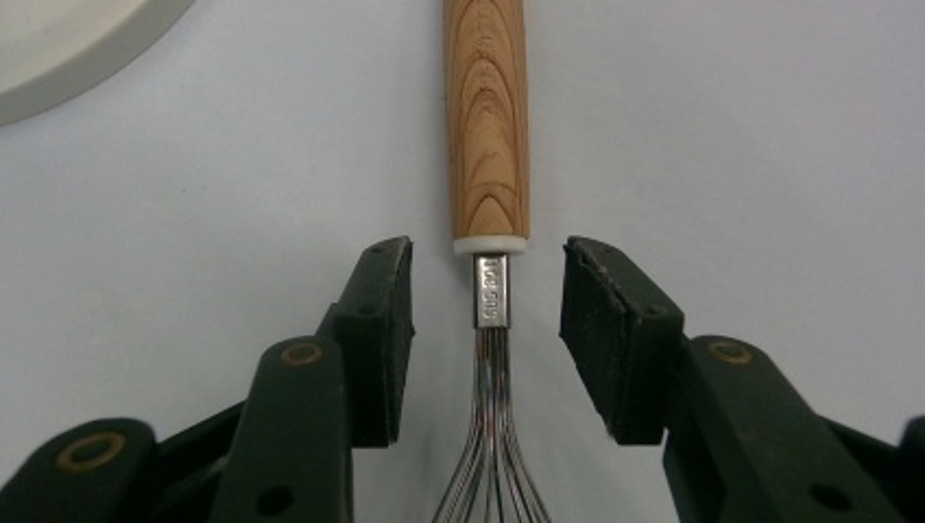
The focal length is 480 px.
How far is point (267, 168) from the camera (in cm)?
13.6
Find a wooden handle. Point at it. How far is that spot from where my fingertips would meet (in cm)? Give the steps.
Where the fingertips would meet: pixel (498, 297), depth ≈ 11.2 cm
Wooden handle: pixel (483, 22), depth ≈ 12.5 cm
Ahead = object depth − fingertip depth = 12.5 − 11.2 = 1.3 cm
Right of the fingertips ≈ -0.3 cm
Down from the fingertips ≈ -7.2 cm
Distance = √(ahead² + right² + down²) = √(1.3² + (-0.3)² + (-7.2)²) = 7.3 cm
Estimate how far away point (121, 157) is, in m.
0.13
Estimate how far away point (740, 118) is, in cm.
15.3
